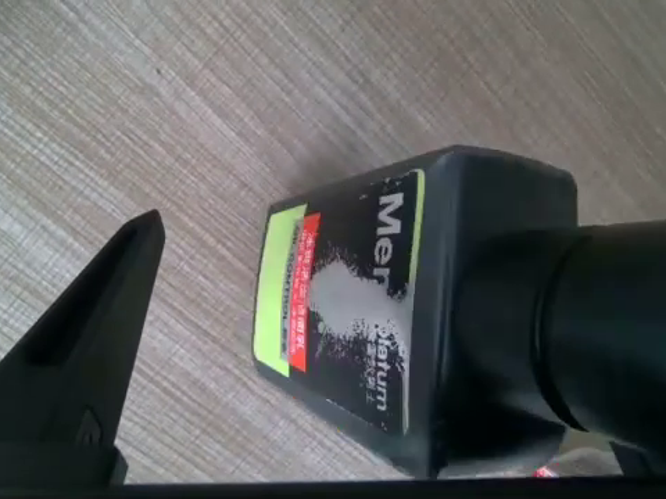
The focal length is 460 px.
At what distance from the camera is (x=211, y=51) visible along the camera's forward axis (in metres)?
0.173

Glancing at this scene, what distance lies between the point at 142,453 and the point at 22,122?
0.147 meters

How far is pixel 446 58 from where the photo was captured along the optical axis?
0.198m

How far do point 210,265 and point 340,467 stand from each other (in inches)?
4.75

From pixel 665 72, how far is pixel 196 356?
25.8cm

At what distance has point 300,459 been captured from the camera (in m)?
0.218

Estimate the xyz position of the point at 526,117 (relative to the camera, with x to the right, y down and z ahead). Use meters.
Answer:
(0.088, -0.061, 0.213)

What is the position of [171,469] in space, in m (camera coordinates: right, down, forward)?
(-0.074, 0.100, 0.202)

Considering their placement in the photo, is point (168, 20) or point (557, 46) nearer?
point (168, 20)

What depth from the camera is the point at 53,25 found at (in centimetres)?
15.8

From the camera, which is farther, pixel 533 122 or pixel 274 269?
pixel 533 122

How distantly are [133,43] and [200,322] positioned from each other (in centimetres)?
11.4

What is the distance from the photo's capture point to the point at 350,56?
7.37 inches

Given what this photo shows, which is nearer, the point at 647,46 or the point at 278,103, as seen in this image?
the point at 278,103

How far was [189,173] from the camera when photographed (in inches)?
7.06

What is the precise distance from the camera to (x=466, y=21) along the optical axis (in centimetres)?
19.8

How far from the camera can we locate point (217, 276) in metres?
0.190
